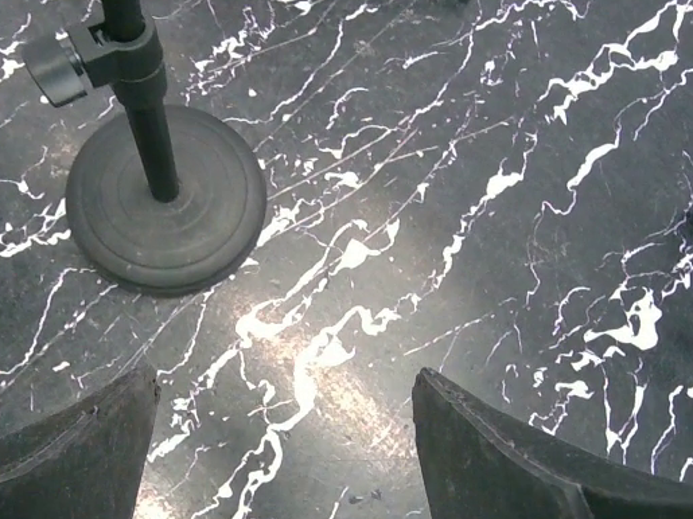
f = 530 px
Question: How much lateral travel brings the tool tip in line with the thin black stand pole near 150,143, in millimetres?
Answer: 61 millimetres to the left.

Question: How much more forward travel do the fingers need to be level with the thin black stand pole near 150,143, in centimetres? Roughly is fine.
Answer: 13 centimetres.

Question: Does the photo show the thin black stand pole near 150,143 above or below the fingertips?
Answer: Above.

